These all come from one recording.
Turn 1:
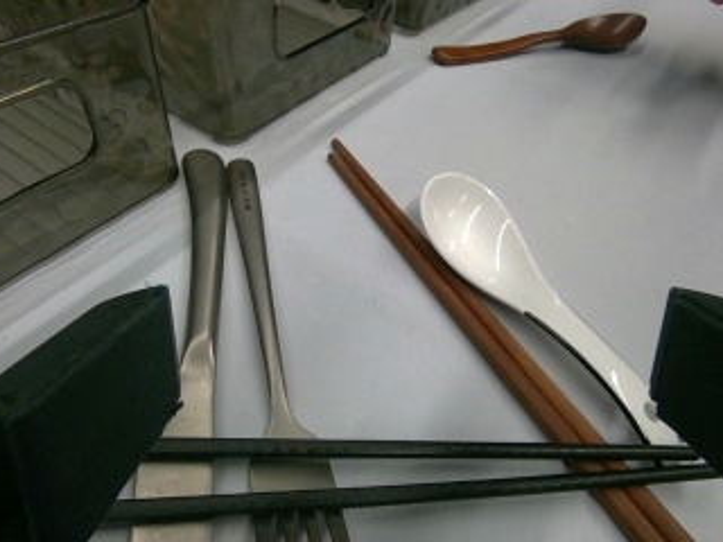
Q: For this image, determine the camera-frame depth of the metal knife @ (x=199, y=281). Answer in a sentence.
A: The distance from the camera to the metal knife @ (x=199, y=281) is 0.18 meters.
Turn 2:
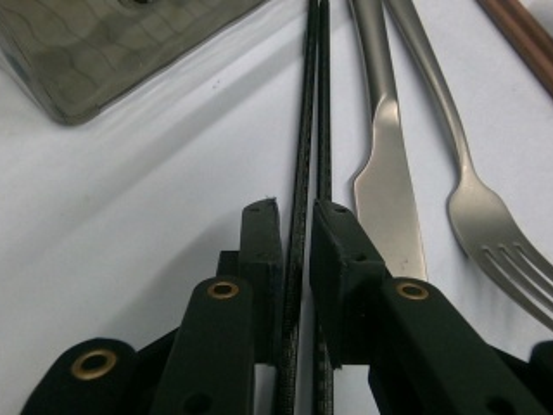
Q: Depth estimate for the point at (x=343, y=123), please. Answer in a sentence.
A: As far as I can tell, the point at (x=343, y=123) is 0.15 meters from the camera.
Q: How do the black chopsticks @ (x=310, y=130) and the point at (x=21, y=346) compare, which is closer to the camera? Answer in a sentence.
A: Depth-wise, of the black chopsticks @ (x=310, y=130) and the point at (x=21, y=346), the nearer is the point at (x=21, y=346).
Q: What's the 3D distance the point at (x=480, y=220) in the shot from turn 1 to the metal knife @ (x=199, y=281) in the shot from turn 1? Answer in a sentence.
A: The point at (x=480, y=220) in the shot from turn 1 and the metal knife @ (x=199, y=281) in the shot from turn 1 sit about 0.11 meters from each other.
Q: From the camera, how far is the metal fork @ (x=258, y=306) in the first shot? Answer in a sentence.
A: The estimated depth of the metal fork @ (x=258, y=306) in the first shot from the camera is 0.18 meters.
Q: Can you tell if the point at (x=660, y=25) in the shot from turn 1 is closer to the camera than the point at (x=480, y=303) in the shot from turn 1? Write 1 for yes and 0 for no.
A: 0
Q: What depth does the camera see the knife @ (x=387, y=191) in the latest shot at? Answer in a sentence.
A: Along the camera's viewing axis, the knife @ (x=387, y=191) in the latest shot is 0.14 meters out.
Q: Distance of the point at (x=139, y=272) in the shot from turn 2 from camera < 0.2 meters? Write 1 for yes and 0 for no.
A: 1
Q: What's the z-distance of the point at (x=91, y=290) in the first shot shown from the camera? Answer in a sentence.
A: From where the picture was taken, the point at (x=91, y=290) in the first shot shown is about 0.18 meters away.
